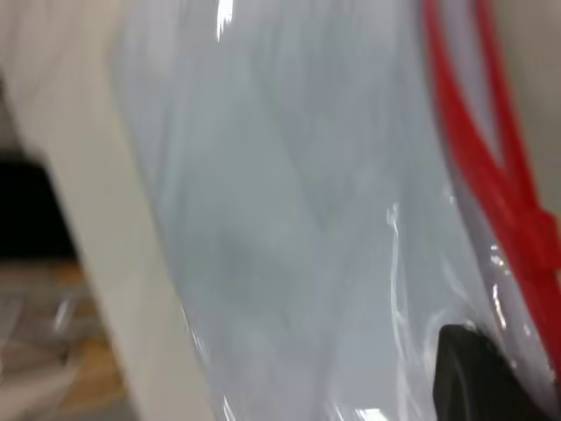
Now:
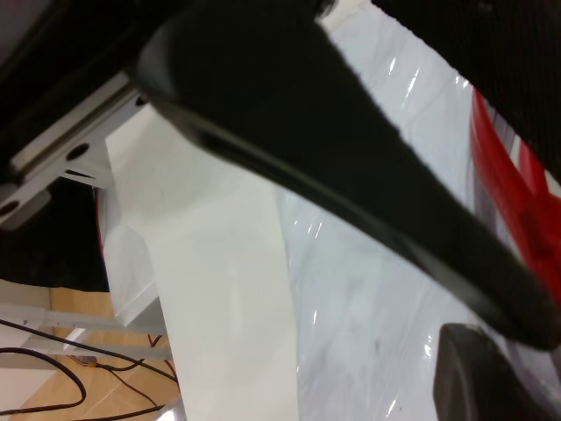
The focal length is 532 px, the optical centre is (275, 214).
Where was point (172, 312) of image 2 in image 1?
[80, 232]
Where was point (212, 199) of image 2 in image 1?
[88, 107]
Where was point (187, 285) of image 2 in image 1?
[85, 200]
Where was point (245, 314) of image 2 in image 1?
[133, 205]
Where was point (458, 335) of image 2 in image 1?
on the gripper
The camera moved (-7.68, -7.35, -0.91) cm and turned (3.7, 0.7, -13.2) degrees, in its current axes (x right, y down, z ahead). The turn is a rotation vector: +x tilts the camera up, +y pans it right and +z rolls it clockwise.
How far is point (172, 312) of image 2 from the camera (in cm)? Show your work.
In image 1: (80, 232)
Lens distortion: small
With the camera's turn undone = (80, 232) rotated by (-3.7, -0.7, 13.2) degrees = (69, 220)
Disparity in x = 69 - 172 = -103 px
Pixels from centre = 69 - 275 = -206 px
Depth = (focal length * move right - pixels from centre * move ahead) / disparity = (532 * (-7.68) - (-206) * (-0.91)) / (-103) = (-4085.76 - 187.46) / (-103) = -4273.22 / (-103) = 41.5 cm
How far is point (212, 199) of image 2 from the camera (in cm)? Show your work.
In image 1: (88, 107)
Lens distortion: small
With the camera's turn undone = (88, 107) rotated by (-3.7, -0.7, 13.2) degrees = (109, 102)
Disparity in x = 109 - 212 = -103 px
Pixels from centre = 109 - 275 = -166 px
Depth = (focal length * move right - pixels from centre * move ahead) / disparity = (532 * (-7.68) - (-166) * (-0.91)) / (-103) = (-4085.76 - 151.06) / (-103) = -4236.82 / (-103) = 41.1 cm
